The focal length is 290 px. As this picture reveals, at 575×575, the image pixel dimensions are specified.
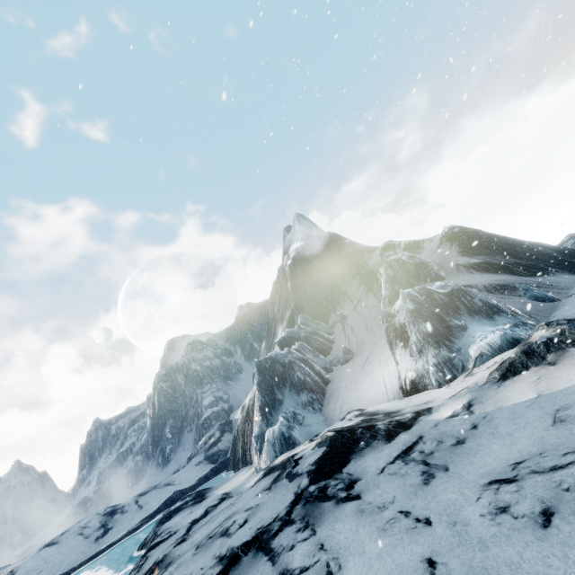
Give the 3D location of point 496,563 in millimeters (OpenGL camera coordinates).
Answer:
(2983, -3945, -4105)

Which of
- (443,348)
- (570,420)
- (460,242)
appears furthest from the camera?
(460,242)

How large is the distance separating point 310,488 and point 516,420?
6283 mm

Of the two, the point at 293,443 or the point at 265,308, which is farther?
the point at 265,308

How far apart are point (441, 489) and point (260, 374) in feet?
69.0

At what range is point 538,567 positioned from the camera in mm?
3785

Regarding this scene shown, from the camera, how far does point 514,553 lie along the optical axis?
412cm

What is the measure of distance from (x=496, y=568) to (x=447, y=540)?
98 cm

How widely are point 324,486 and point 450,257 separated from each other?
88.1 ft

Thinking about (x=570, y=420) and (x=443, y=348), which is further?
(x=443, y=348)

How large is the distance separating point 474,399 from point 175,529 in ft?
55.0

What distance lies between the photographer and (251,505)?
35.4 ft

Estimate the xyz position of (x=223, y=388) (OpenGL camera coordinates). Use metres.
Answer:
(-13.91, -21.88, -62.25)

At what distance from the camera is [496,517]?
486 centimetres

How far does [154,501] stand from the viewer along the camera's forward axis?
106 feet

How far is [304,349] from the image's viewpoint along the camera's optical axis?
30.7 m

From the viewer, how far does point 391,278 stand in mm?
27562

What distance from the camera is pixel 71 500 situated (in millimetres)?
70625

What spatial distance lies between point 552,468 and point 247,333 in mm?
74081

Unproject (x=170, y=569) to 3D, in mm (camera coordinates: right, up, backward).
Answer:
(-3839, -9223, -9414)

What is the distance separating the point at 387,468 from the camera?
841 cm

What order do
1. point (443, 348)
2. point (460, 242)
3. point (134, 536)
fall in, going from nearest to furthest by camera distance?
1. point (443, 348)
2. point (134, 536)
3. point (460, 242)
